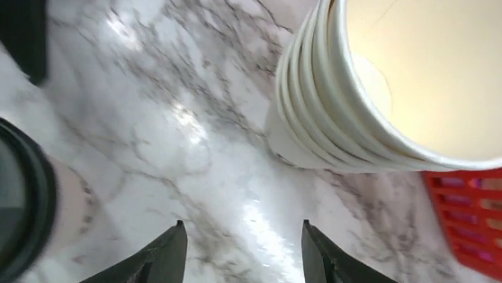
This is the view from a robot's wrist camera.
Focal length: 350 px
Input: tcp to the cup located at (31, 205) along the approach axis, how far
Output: approximately 1.3 cm
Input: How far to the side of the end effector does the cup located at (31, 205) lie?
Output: 9.4 cm left
